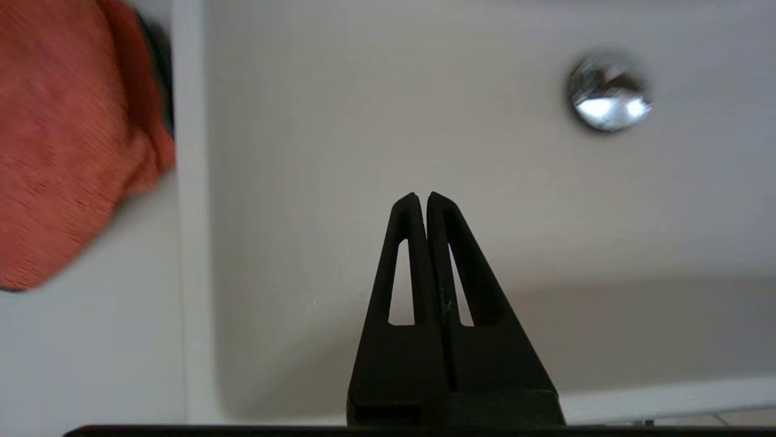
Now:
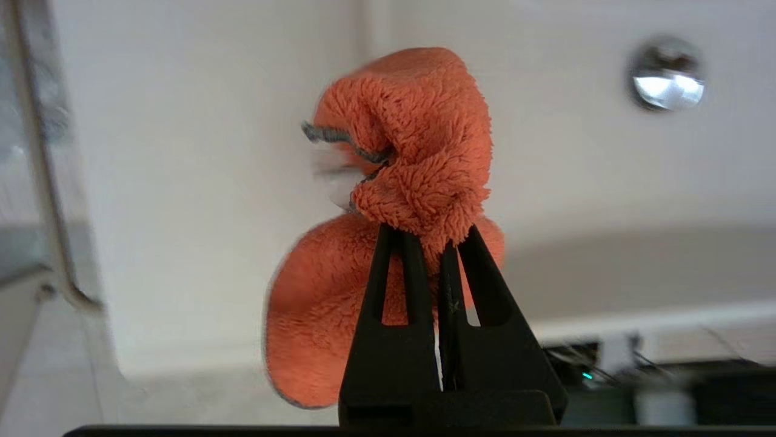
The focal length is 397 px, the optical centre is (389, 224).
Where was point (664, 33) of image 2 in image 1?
[601, 48]
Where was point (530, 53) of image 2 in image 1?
[442, 68]
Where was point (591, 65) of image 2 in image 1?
[518, 82]
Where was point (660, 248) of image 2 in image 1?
[623, 302]
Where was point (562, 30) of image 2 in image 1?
[480, 43]
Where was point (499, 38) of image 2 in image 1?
[403, 50]
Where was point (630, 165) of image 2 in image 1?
[576, 198]
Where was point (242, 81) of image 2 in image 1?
hidden
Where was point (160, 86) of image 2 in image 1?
out of view
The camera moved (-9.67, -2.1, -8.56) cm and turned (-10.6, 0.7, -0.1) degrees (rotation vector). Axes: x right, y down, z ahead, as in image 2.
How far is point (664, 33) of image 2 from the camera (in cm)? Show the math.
Same point in image 1: (601, 48)
Lens distortion: small
Without the rotation = (601, 48) rotated by (10.6, -0.7, 0.1) degrees = (618, -47)
Disparity in y = -47 - 33 = -80 px
Pixels from centre = -47 - 224 = -271 px
Depth = (focal length × move down - pixels from centre × move ahead) / disparity = (397 × (-2.1) - (-271) × (-8.56)) / (-80) = (-833.7 - 2319.76) / (-80) = -3153.46 / (-80) = 39.4 cm
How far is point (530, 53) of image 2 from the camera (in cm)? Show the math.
Same point in image 1: (442, 68)
Lens distortion: small
Without the rotation = (442, 68) rotated by (10.6, -0.7, 0.1) degrees = (442, -24)
Disparity in x = 442 - 530 = -88 px
Pixels from centre = 442 - 389 = 53 px
Depth = (focal length × move right - pixels from centre × move ahead) / disparity = (397 × (-9.67) - 53 × (-8.56)) / (-88) = (-3838.99 - (-453.68)) / (-88) = -3385.31 / (-88) = 38.5 cm
